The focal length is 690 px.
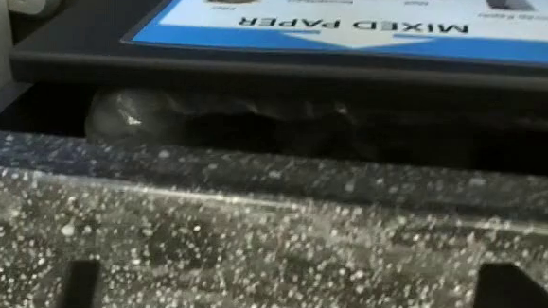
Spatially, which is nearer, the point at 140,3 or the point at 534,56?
the point at 534,56

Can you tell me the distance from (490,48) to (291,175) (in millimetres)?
234

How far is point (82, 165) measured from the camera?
0.260m

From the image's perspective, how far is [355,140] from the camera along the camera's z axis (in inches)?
17.86

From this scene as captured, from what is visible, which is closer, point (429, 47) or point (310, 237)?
point (310, 237)

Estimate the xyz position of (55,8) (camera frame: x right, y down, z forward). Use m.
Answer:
(-0.360, -0.242, 1.119)

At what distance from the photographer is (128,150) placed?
0.272 metres

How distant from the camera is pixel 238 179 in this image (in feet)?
0.843

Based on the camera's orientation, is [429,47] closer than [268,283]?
No

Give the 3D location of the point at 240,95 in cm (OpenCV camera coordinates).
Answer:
(-2.1, -3.6, 43.3)

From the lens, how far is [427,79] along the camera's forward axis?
41.0 centimetres

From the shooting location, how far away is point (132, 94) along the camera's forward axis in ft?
1.480

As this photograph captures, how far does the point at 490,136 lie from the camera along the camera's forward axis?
0.431m

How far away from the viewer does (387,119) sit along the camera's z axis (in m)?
0.438

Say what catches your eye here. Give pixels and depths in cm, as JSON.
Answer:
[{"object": "rubbish bin", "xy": [354, 76], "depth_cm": 41.3}]

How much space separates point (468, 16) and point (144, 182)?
0.333 metres

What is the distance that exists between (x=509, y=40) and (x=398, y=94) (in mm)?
98

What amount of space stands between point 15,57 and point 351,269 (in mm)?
284
